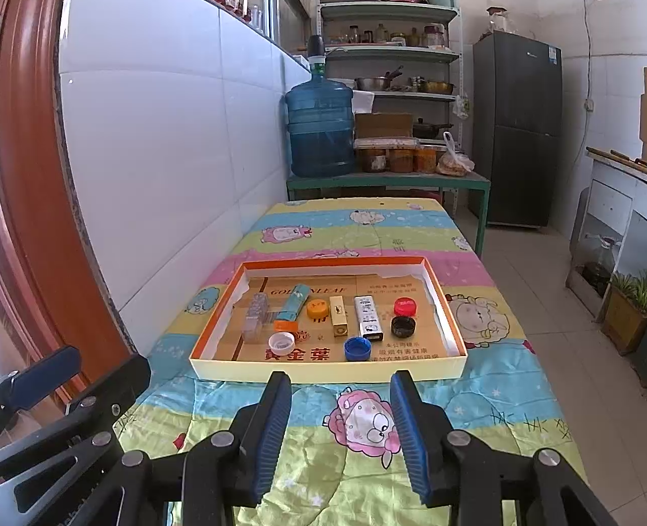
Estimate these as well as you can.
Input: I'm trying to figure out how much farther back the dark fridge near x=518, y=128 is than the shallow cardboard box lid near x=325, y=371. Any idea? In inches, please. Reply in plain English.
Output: 54.8 inches farther.
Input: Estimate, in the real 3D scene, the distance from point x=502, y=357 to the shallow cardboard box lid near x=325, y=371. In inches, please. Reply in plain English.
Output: Close to 8.3 inches.
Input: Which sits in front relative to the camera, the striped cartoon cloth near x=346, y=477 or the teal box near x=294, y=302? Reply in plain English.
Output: Closer: the striped cartoon cloth
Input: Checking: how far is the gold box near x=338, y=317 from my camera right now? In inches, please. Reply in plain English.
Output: I'd estimate 14.7 inches.
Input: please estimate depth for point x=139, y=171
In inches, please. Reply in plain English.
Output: I'd estimate 14.3 inches.
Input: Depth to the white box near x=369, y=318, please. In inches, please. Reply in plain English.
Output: 14.9 inches or so.
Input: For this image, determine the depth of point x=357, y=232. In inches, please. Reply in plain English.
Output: About 26.6 inches.
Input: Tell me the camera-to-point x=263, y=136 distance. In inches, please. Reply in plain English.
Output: I'd estimate 35.3 inches.
